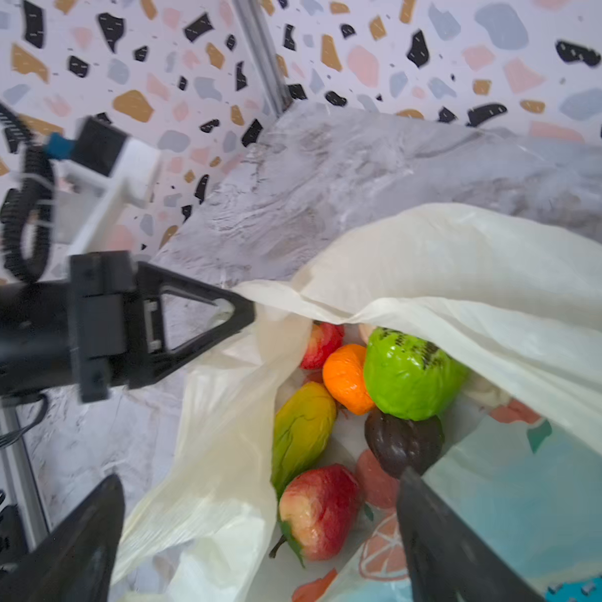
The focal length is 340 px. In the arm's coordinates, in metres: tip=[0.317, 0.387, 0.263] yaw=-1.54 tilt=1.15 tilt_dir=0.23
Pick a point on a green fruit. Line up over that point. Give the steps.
Green fruit: pixel (413, 377)
Going straight down, the gripper lands at: (377, 537)
Gap right in the image: about 0.053 m
Gap up in the image: about 0.076 m
Image right, in the arm's axes = (cos(yaw), sin(yaw)) = (cos(-1.54), sin(-1.54)) = (0.031, -1.000)
Image up, in the arm's axes = (-sin(yaw), cos(yaw)) = (1.000, 0.031)
Move = gap right * image right + gap up * image up = 0.053 * (0.031, -1.000) + 0.076 * (1.000, 0.031) = (0.078, -0.051) m
Goal = tip + move = (0.317, 0.387) + (0.078, -0.051) = (0.395, 0.336) m
Distance to move = sqrt(0.078^2 + (-0.051)^2) = 0.093 m
Lined up to begin with (within 0.02 m)? 0.093 >= 0.02, so no
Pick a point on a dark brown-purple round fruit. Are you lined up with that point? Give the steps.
Dark brown-purple round fruit: pixel (403, 442)
Going straight down, the gripper lands at: (377, 537)
Gap right in the image: about 0.038 m
Gap up in the image: about 0.053 m
Image right, in the arm's axes = (cos(yaw), sin(yaw)) = (cos(-1.54), sin(-1.54)) = (0.031, -1.000)
Image up, in the arm's axes = (-sin(yaw), cos(yaw)) = (1.000, 0.031)
Move = gap right * image right + gap up * image up = 0.038 * (0.031, -1.000) + 0.053 * (1.000, 0.031) = (0.054, -0.036) m
Goal = tip + move = (0.317, 0.387) + (0.054, -0.036) = (0.371, 0.351) m
Distance to move = sqrt(0.054^2 + (-0.036)^2) = 0.065 m
Lined up (within 0.02 m)? 0.065 >= 0.02, so no
